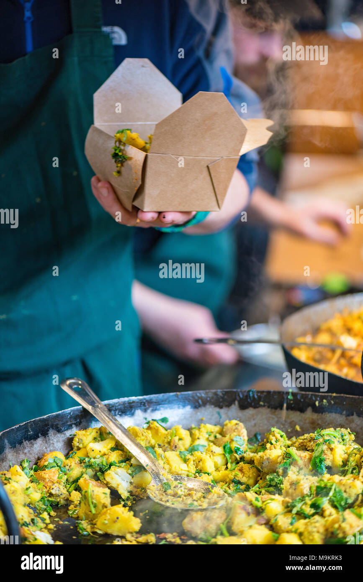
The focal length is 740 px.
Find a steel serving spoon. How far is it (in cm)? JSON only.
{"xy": [136, 447], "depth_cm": 81.0}
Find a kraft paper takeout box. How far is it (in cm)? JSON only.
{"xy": [176, 141], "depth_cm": 88.4}
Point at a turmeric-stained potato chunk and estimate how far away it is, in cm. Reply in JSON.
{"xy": [92, 498], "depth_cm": 76.3}
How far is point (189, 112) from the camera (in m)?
0.86
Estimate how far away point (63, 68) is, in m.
1.17
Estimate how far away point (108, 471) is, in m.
0.80
